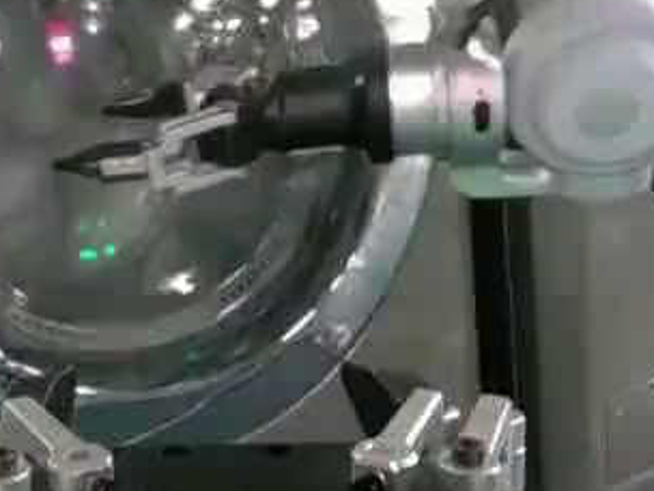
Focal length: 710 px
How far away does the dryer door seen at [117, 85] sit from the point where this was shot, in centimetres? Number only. 54.4
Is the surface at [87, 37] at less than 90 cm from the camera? Yes
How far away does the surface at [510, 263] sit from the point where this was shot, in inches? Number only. 33.5
